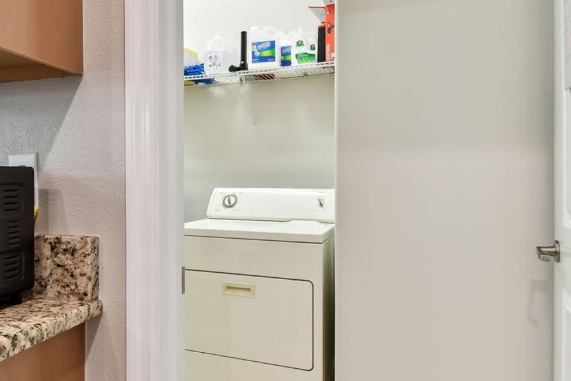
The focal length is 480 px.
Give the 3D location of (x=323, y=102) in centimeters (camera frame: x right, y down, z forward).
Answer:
(18, -45, 252)

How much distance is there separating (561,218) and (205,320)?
1.33 m

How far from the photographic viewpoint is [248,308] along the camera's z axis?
6.56 ft

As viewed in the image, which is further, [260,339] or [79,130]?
[260,339]

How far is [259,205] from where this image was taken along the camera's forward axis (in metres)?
2.39

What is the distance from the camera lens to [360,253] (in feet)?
5.75

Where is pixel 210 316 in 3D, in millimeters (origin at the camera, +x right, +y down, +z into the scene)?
(-334, 545, 2049)

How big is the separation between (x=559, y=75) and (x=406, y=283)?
2.49ft

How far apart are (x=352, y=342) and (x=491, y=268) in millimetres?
515

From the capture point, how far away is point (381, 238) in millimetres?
1735

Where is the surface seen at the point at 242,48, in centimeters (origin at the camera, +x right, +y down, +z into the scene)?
(-23, -73, 246)

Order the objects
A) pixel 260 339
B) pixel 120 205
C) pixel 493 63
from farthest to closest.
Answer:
pixel 260 339, pixel 493 63, pixel 120 205

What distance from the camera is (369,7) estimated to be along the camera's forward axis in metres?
1.72

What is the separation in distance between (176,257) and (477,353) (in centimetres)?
118

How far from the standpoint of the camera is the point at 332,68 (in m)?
2.39

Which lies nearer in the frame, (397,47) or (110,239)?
(110,239)

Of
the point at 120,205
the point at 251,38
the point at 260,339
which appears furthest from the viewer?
the point at 251,38

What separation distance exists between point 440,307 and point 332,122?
44.1 inches

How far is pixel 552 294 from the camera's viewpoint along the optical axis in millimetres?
1609

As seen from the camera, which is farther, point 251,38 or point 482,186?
point 251,38

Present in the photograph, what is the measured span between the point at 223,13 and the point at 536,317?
2096mm

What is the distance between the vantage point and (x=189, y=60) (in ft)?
8.43

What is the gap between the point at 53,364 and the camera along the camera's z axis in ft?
2.69
